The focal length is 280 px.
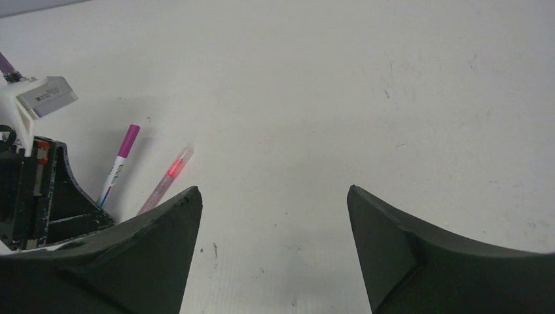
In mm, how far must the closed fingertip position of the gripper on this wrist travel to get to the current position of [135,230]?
75

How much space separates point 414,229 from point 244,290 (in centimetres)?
23.3

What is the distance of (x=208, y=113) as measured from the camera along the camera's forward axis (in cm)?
38.0

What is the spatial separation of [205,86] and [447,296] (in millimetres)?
390

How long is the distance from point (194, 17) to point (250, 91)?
0.200 metres

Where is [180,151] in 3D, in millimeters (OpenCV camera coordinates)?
(-126, -11, 365)

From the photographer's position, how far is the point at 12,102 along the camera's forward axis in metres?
0.231

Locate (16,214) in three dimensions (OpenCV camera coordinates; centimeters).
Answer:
(-22.2, 4.6, 23.7)

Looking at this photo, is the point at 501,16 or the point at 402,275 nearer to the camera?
the point at 402,275

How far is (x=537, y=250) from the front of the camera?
242 mm

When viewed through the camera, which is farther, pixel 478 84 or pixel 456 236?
pixel 478 84

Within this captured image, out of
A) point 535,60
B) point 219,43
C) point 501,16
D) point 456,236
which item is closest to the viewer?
point 456,236

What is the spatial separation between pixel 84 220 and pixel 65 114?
0.769 ft

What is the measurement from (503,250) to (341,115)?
0.276 meters

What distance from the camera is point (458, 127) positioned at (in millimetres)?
300

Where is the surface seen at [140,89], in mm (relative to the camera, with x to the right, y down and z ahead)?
(-209, -107, 427)

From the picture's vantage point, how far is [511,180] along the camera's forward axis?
0.269 metres

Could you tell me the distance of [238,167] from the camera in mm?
337

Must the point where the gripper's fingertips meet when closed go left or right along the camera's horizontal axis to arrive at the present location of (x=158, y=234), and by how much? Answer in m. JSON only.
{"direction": "left", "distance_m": 0.039}

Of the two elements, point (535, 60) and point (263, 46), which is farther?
point (263, 46)

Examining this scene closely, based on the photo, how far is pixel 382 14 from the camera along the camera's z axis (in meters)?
0.384

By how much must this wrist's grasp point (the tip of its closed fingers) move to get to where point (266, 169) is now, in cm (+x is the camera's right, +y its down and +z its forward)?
(-1.2, -0.7, 17.9)

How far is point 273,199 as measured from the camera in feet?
1.022

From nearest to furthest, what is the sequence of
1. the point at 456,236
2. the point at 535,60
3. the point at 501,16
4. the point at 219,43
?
the point at 456,236, the point at 535,60, the point at 501,16, the point at 219,43

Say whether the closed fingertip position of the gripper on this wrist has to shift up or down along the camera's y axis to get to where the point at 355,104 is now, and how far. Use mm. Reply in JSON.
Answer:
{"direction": "up", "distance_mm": 83}

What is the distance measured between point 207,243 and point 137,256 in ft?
0.780

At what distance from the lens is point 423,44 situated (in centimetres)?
35.1
